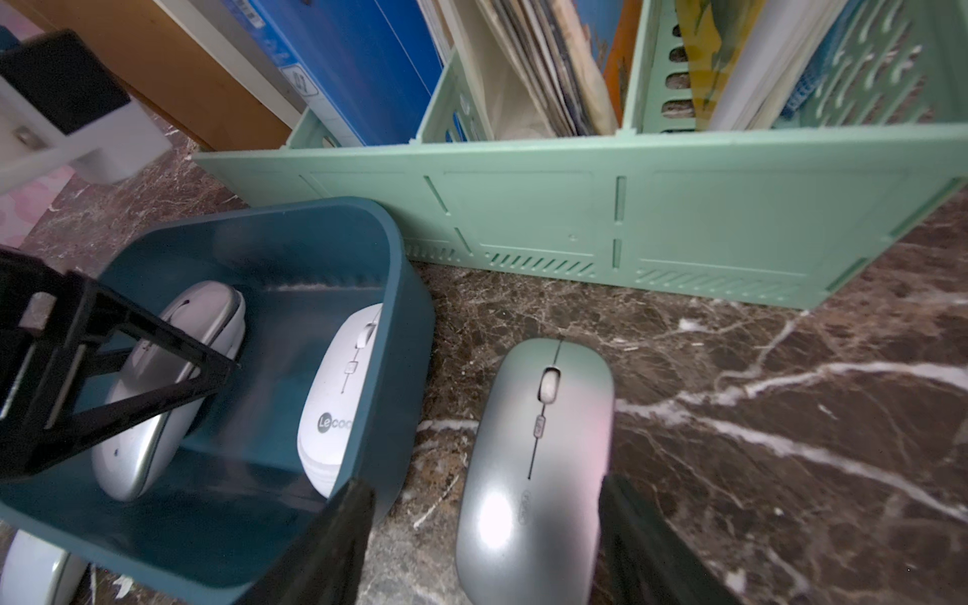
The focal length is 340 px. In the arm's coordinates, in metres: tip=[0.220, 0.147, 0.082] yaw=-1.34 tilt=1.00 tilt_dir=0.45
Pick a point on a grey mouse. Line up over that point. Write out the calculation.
Grey mouse: pixel (545, 429)
Where the gripper would land: (521, 499)
Offset right in the image ≈ 0.012 m
Offset up in the image ≈ 0.025 m
Image right, in the arm's axes = (cos(yaw), sin(yaw)) = (cos(-1.34), sin(-1.34)) = (0.229, -0.973)
Image up, in the arm's axes = (-sin(yaw), cos(yaw)) = (0.973, 0.229)
Move = offset right × image right + offset up × image up = 0.012 × (0.229, -0.973) + 0.025 × (0.973, 0.229) = (0.027, -0.006) m
New position = tip + move = (0.220, 0.147) + (0.027, -0.006) = (0.247, 0.141) m
Distance to move = √(0.027² + (-0.006)²) = 0.028 m
Lined up before the move (within 0.02 m)? 0.028 ≥ 0.02, so no
